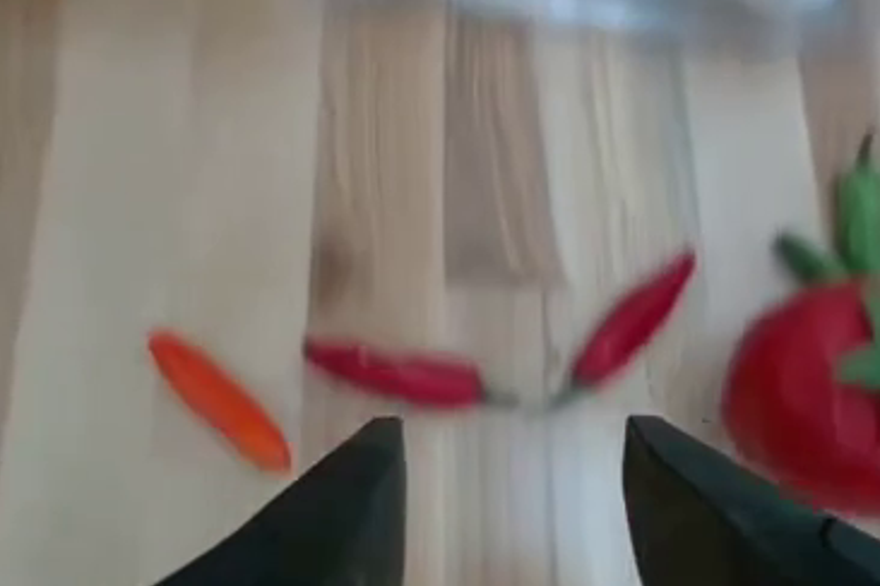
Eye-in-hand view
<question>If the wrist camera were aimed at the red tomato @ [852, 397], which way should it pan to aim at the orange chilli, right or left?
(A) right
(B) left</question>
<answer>B</answer>
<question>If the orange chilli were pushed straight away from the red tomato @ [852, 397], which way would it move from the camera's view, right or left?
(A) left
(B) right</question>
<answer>A</answer>
